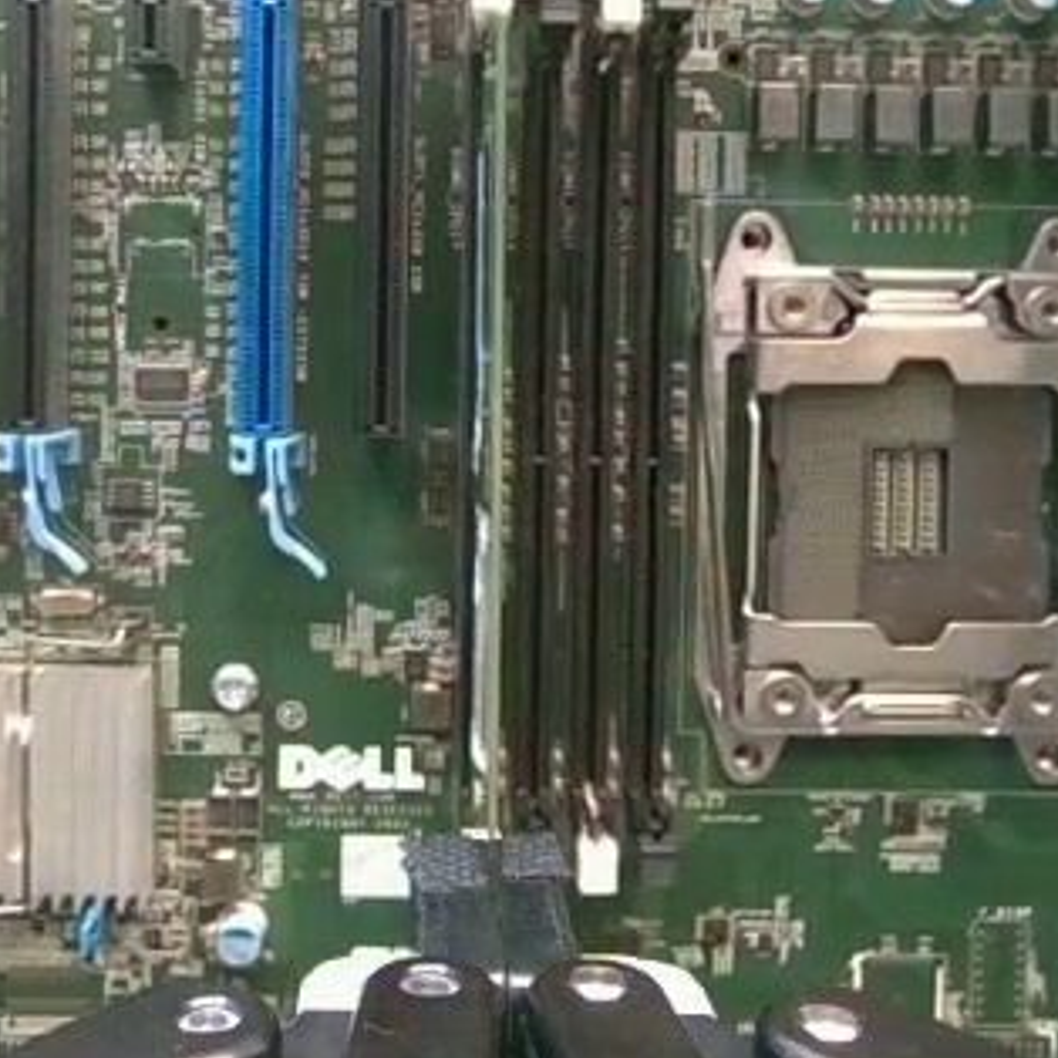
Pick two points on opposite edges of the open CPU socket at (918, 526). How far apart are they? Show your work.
Real span: about 8.4 cm
Endpoints: (916, 734), (921, 269)
Span in the image = sqrt((921 - 916)^2 + (734 - 269)^2) = 465 px
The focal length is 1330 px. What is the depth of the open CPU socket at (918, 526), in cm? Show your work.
Depth = focal length * real span / span in the image = 1330 * 8.4 / 465 = 24.0 cm
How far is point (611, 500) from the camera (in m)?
0.240
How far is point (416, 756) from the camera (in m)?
0.243
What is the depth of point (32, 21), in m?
0.229
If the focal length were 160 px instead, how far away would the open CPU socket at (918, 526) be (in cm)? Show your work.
Depth = focal length * real span / span in the image = 160 * 8.4 / 465 = 2.9 cm
